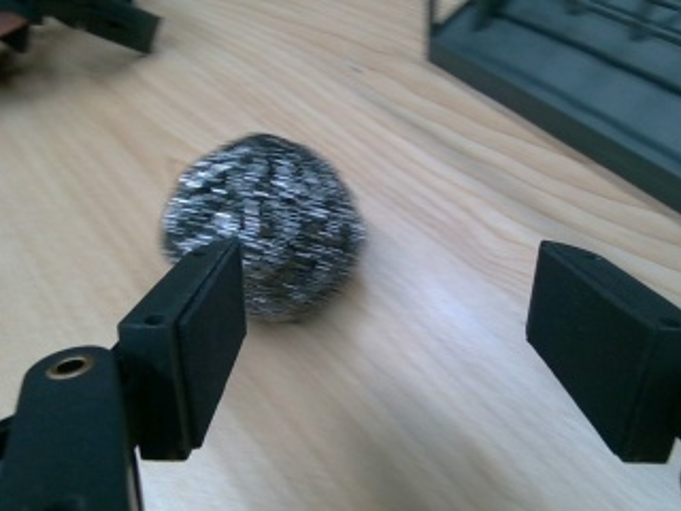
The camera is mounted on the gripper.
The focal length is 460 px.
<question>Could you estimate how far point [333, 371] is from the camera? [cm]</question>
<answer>Approx. 15 centimetres.</answer>
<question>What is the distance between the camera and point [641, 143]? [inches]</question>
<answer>Approx. 7 inches.</answer>
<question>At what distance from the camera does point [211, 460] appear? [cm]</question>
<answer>Approx. 14 centimetres.</answer>
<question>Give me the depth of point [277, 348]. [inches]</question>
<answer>Approx. 6 inches.</answer>
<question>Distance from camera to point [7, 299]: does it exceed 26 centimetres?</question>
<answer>No.</answer>
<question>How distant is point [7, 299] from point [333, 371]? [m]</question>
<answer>Approx. 0.14 metres.</answer>
